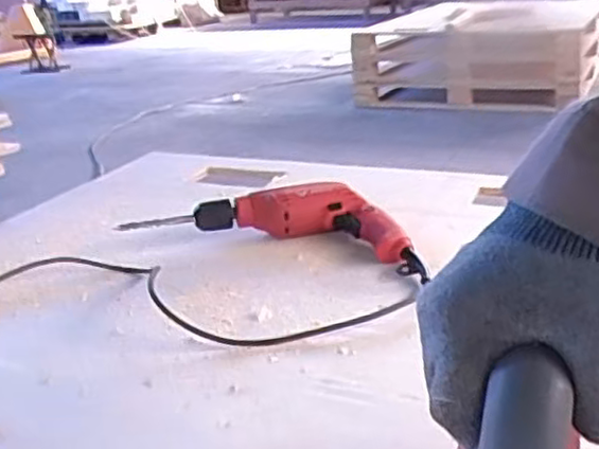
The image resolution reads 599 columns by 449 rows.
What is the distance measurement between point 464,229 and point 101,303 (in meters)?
0.520

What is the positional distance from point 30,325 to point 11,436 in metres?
0.195

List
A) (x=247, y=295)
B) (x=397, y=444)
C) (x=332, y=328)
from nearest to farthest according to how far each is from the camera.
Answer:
(x=397, y=444)
(x=332, y=328)
(x=247, y=295)

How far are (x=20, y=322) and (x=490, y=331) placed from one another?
621 millimetres

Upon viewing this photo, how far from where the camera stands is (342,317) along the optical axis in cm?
77.8

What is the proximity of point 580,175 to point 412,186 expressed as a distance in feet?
2.941

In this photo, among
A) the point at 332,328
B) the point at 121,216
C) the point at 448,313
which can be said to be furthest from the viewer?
the point at 121,216

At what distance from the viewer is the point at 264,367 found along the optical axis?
2.283ft

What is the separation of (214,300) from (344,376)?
21.3 centimetres

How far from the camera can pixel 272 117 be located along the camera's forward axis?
2901mm

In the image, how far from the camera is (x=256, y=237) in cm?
97.8

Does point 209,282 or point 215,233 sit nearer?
point 209,282

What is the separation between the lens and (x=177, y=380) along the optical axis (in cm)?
68.2

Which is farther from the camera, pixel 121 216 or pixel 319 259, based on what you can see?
pixel 121 216

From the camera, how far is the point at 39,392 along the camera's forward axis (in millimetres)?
668

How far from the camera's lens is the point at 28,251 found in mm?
978

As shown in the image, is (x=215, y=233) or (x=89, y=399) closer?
(x=89, y=399)

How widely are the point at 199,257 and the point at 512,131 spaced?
2.049 meters

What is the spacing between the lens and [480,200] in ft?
3.681

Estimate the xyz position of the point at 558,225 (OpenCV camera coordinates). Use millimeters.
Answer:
(113, 0, 322)

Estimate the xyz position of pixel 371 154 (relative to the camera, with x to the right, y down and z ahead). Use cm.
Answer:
(25.1, -24.6, 257.0)

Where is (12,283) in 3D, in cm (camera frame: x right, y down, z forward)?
(-34.4, 7.0, 88.0)

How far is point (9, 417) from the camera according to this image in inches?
25.05
